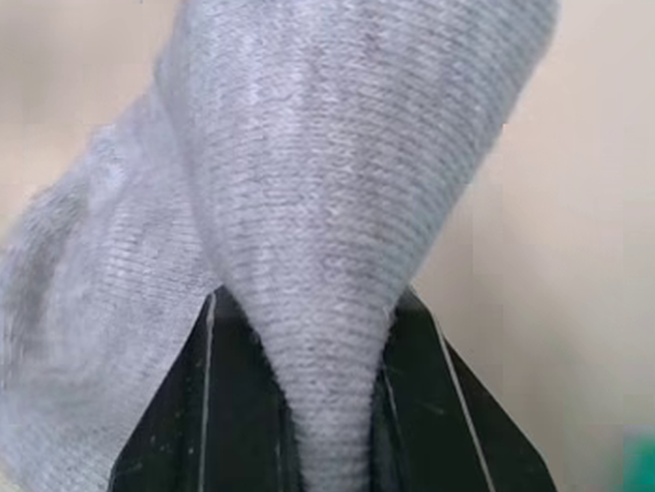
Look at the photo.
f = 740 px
Relative to the camera, the point at (x=55, y=459) sits at a depth of 11cm.
The camera is separated from the point at (x=303, y=166) by 7cm.
Of the point at (x=169, y=393) and the point at (x=40, y=363), nearest the camera position is the point at (x=169, y=393).
Checking the point at (x=83, y=181) against the point at (x=267, y=363), the one with less depth is the point at (x=267, y=363).
